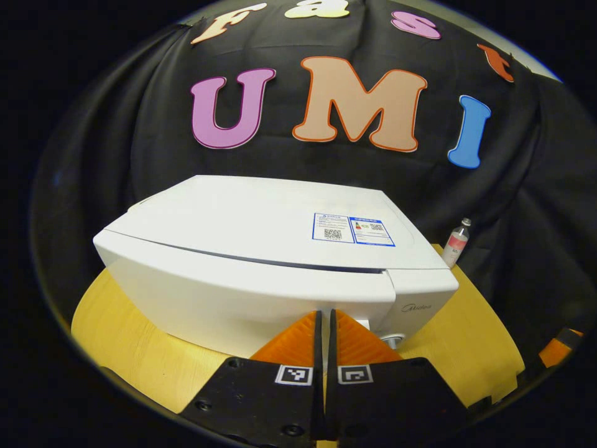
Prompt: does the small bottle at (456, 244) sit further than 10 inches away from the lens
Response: Yes

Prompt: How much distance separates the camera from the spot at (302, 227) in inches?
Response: 7.8 inches

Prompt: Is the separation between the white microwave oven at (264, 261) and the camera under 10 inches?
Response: Yes

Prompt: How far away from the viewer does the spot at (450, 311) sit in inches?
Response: 12.9 inches

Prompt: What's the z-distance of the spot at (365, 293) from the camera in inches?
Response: 5.0 inches

